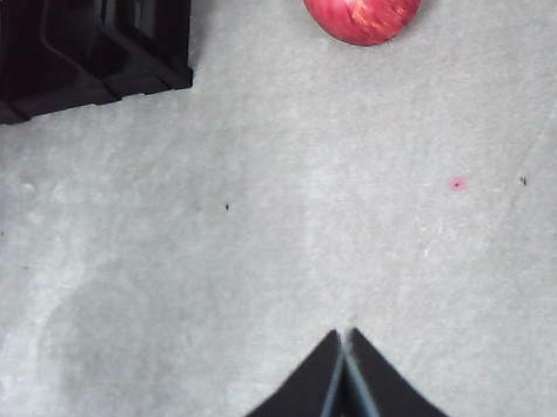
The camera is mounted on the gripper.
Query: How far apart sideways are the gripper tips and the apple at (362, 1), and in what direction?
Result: Right 0.010 m.
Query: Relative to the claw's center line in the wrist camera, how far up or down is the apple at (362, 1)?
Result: Up 0.090 m.
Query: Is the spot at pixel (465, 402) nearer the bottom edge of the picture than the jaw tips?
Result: Yes.
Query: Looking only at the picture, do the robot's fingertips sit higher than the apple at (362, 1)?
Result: No.
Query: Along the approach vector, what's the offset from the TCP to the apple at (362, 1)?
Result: ~0.216 m.
